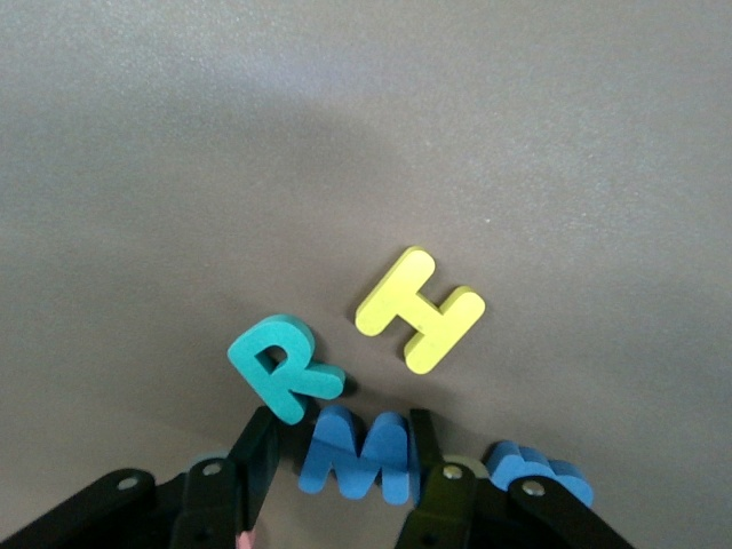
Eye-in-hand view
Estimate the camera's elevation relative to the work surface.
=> Approx. 13.7 centimeters
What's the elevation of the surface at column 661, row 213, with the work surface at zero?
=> Approx. 0.0 centimeters
